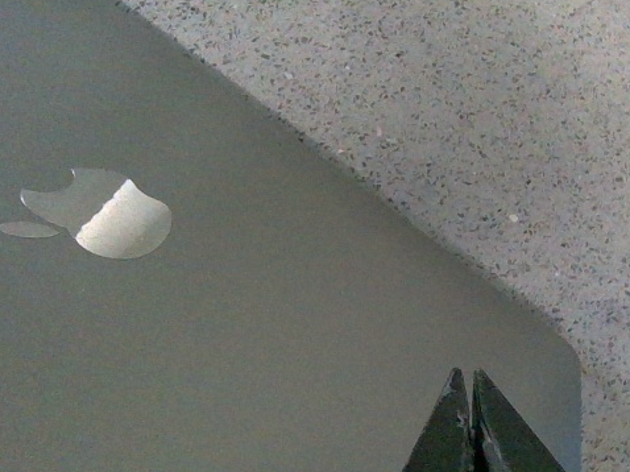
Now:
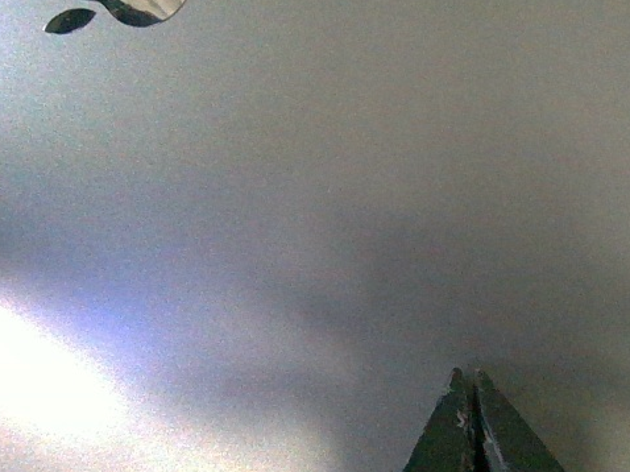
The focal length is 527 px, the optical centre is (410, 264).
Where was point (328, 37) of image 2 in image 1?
[226, 398]
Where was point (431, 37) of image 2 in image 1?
[288, 405]
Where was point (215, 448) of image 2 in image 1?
out of view
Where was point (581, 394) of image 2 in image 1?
out of view
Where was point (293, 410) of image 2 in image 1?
out of view
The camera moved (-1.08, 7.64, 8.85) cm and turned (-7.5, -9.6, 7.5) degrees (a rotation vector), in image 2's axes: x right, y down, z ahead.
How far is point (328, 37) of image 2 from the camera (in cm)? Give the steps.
Same point in image 1: (226, 398)
Lens distortion: small
Corrected for the turn = (226, 398) rotated by (7.5, 9.6, -7.5) degrees = (337, 338)
Disparity in y = 338 - 37 = 301 px
Pixels from centre = 338 - 264 = 74 px
Depth = (focal length · move down - pixels from centre · move ahead) / disparity = (527 · 7.64 - 74 · 8.85) / 301 = (4026.28 - 654.9) / 301 = 3371.38 / 301 = 11.2 cm
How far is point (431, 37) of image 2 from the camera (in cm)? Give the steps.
Same point in image 1: (288, 405)
Lens distortion: small
Corrected for the turn = (288, 405) rotated by (7.5, 9.6, -7.5) degrees = (394, 339)
Disparity in y = 339 - 37 = 302 px
Pixels from centre = 339 - 264 = 75 px
Depth = (focal length · move down - pixels from centre · move ahead) / disparity = (527 · 7.64 - 75 · 8.85) / 302 = (4026.28 - 663.75) / 302 = 3362.53 / 302 = 11.1 cm
